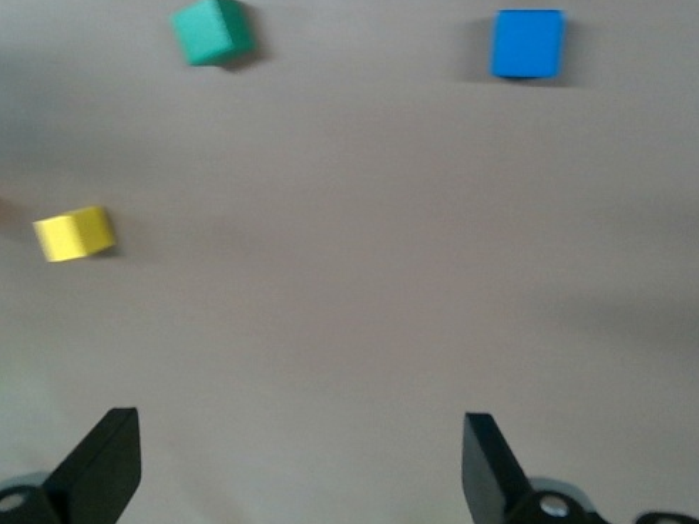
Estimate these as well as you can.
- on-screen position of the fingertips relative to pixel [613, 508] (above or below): above
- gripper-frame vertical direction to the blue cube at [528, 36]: up
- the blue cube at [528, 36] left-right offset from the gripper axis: right 15.4 cm
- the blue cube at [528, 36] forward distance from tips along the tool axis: 27.4 cm
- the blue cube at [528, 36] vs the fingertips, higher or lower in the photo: higher
